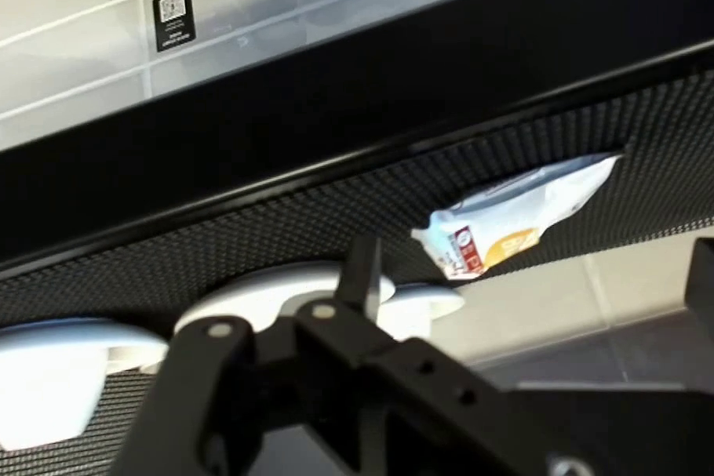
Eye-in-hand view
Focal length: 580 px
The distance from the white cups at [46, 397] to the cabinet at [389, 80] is 0.239 metres.
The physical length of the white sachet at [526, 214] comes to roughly 0.081 metres.
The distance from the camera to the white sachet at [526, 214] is 0.234 metres.
